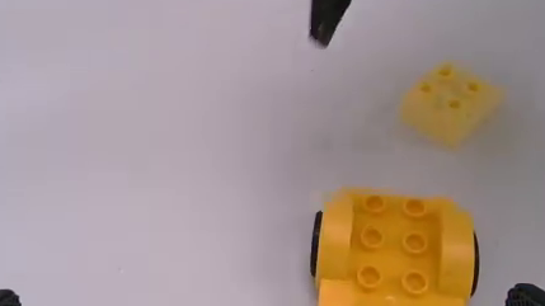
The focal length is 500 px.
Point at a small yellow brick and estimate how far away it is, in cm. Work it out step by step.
Pixel: (450, 103)
Edges: (430, 137), (468, 71)
Span in the image = √((468 − 430)² + (137 − 71)²) = 76 px
Actual span ≈ 4.0 cm
Depth = focal length × actual span / span in the image = 500 × 4.0 / 76 = 26.3 cm
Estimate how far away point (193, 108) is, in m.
0.280
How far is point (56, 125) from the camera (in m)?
0.281
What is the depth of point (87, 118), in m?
0.282
